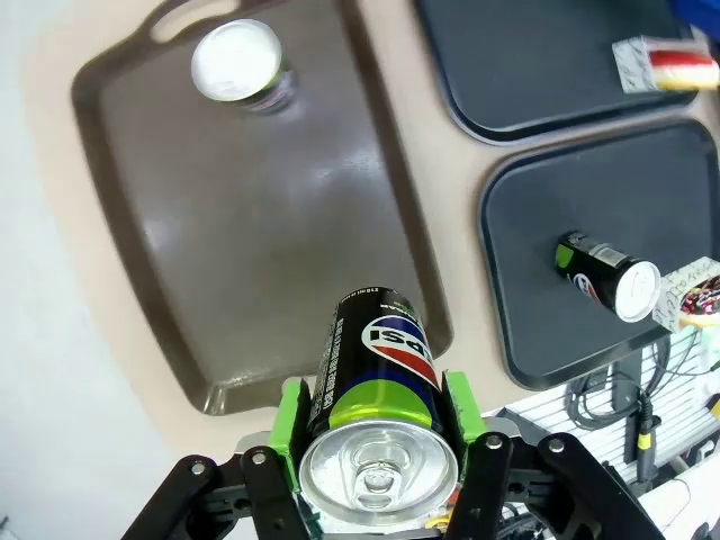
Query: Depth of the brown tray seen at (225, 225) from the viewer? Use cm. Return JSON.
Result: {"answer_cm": 36.9}
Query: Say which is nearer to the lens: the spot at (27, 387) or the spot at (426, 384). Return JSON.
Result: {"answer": "spot at (426, 384)"}
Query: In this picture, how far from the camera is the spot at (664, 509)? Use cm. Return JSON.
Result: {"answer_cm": 69.7}
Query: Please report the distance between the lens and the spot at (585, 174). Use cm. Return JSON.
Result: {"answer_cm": 36.3}
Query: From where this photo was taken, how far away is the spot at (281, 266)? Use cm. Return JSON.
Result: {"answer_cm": 38.3}
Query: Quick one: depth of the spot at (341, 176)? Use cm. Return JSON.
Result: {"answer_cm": 35.7}
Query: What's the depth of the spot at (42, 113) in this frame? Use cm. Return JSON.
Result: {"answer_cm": 32.5}
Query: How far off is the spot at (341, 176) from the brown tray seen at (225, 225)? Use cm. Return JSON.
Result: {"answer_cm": 11.8}
